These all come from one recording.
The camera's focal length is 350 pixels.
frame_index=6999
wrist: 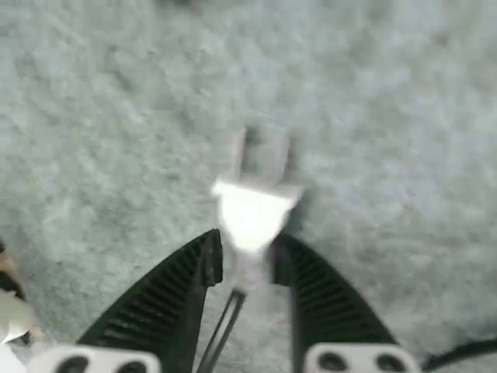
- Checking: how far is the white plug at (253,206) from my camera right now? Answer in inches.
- 4.3 inches
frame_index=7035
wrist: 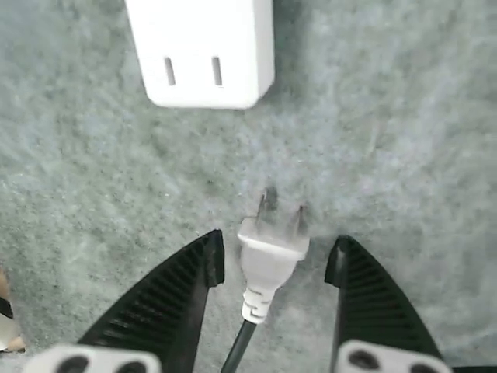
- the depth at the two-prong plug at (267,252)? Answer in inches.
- 4.9 inches
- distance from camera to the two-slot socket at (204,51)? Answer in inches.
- 3.2 inches
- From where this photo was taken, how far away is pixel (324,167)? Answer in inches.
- 4.3 inches
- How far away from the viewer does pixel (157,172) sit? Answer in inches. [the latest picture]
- 5.0 inches
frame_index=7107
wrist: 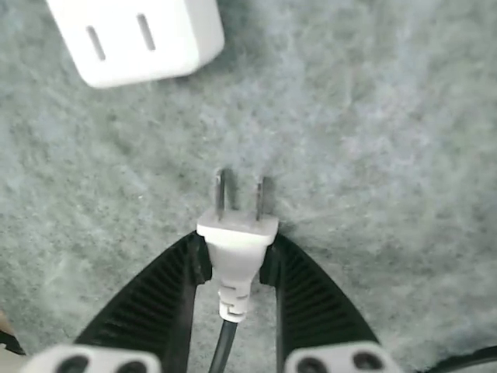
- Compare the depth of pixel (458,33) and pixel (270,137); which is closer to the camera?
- pixel (458,33)
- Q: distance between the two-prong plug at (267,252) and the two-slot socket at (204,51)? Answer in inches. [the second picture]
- 2.8 inches
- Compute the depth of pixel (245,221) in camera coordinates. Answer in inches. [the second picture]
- 5.1 inches
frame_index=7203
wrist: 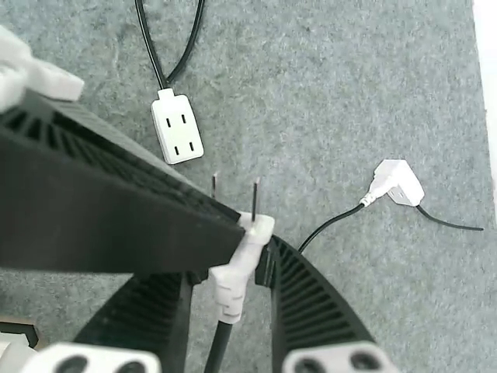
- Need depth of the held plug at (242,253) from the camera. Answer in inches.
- 4.4 inches
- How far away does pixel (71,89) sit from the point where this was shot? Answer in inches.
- 4.4 inches
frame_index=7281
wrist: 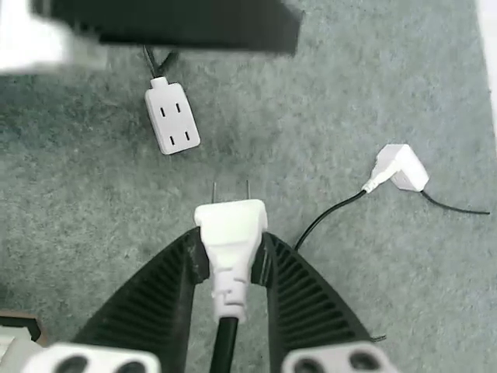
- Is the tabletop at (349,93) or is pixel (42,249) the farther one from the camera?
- the tabletop at (349,93)
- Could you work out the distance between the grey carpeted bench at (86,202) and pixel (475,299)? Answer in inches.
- 17.0 inches
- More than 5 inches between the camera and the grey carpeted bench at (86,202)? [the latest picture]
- yes
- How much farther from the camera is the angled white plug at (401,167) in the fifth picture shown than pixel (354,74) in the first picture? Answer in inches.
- 9.6 inches
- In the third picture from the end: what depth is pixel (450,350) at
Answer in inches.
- 4.7 inches
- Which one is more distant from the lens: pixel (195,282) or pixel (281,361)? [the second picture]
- pixel (281,361)
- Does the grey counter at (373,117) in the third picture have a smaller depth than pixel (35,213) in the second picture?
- yes
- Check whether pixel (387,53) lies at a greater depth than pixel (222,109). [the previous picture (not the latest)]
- yes
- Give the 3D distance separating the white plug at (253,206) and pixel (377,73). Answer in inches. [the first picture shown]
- 2.0 inches
